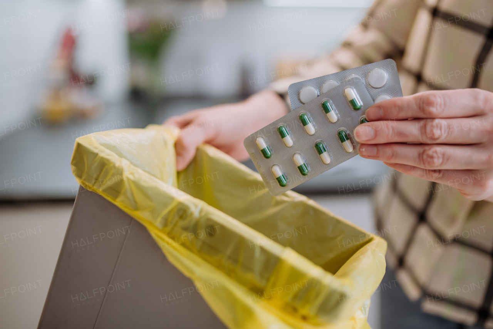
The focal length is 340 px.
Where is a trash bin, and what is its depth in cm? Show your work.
Pixel: (234, 233)
Opposite edges: (76, 147), (367, 305)
Apparent size = √((367 - 76)² + (305 - 147)²) = 331 px
Actual size ≈ 25.0 cm
Distance from the camera = focal length · actual size / apparent size = 340 · 25.0 / 331 = 25.7 cm
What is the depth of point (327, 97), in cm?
30.6
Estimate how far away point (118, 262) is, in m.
0.276
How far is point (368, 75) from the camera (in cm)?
30.9
